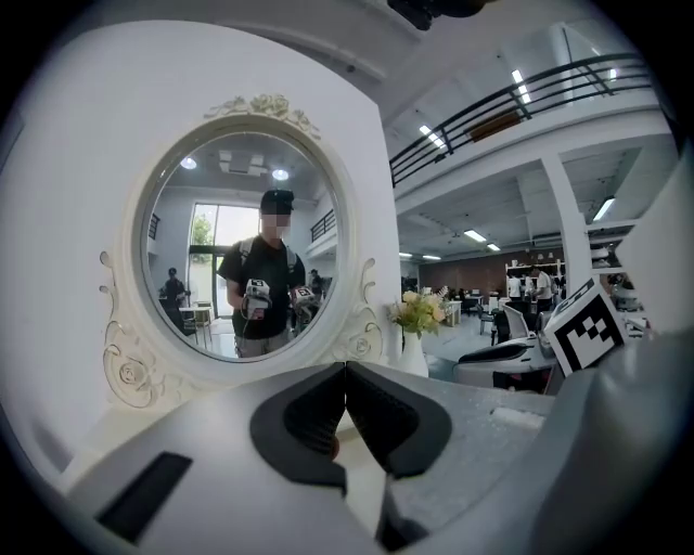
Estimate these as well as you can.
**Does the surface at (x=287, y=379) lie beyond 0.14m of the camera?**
no

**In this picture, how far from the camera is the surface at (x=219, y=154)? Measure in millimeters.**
274mm

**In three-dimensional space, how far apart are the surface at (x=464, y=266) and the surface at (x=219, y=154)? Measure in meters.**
6.303m

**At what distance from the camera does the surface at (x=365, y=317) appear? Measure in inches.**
16.3in

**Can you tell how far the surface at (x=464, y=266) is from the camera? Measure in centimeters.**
487.5cm

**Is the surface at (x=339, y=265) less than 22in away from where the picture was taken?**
yes

